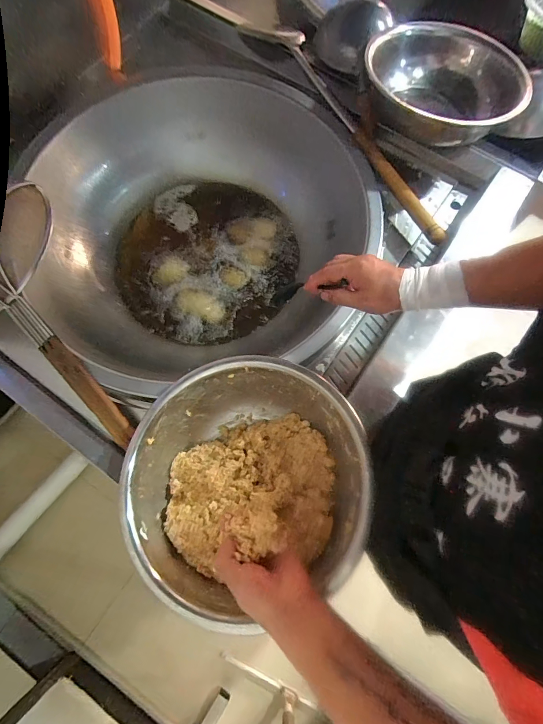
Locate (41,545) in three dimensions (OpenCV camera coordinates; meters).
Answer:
(-0.852, 0.680, 1.332)

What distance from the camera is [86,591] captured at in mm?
1308

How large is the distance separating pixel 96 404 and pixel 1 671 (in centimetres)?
93.7

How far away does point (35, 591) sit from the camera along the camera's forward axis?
4.059ft

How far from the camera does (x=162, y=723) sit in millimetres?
1104

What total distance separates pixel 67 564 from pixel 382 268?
1.52 m

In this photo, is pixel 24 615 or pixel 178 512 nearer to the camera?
pixel 178 512

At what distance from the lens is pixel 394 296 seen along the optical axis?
472mm

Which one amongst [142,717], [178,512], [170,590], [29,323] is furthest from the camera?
[142,717]

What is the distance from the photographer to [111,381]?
2.119ft

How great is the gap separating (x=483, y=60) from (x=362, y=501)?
3.096ft

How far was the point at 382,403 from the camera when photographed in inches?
25.51

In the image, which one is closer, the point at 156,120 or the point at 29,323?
the point at 29,323

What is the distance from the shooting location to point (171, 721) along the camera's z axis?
1.12 m

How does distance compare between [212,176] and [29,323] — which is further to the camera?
[212,176]

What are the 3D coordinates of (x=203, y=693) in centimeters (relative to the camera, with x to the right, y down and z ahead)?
(-22.7, 111.2, 120.2)

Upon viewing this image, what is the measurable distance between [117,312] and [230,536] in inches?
23.96

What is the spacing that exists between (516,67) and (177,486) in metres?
1.07

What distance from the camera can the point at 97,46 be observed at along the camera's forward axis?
886 mm

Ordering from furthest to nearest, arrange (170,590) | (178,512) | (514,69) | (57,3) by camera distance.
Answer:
1. (57,3)
2. (514,69)
3. (178,512)
4. (170,590)

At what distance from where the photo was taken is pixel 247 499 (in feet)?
1.81

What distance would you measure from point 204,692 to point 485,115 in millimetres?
1844

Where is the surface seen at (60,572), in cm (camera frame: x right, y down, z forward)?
(-76.8, 76.8, 130.9)
